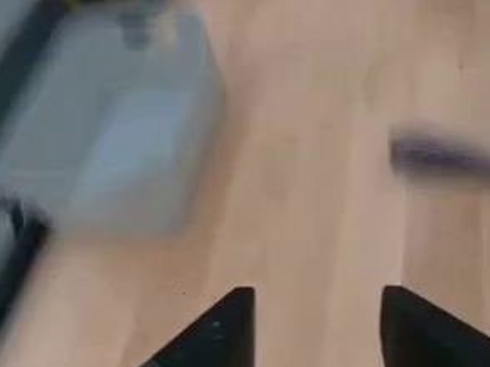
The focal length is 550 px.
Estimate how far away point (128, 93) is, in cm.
54.5
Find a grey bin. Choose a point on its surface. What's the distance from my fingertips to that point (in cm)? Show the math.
Where the fingertips would meet: at (321, 321), depth ≈ 11.0 cm
Grey bin: at (103, 147), depth ≈ 51.6 cm
Forward = object depth − fingertip depth = 51.6 − 11.0 = 40.6 cm
Right of the fingertips ≈ -16.8 cm
Down from the fingertips ≈ -9.4 cm
Distance = √(forward² + right² + down²) = √(40.6² + (-16.8)² + (-9.4)²) = 44.9 cm
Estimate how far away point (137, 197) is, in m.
0.393
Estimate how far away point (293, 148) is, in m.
0.452
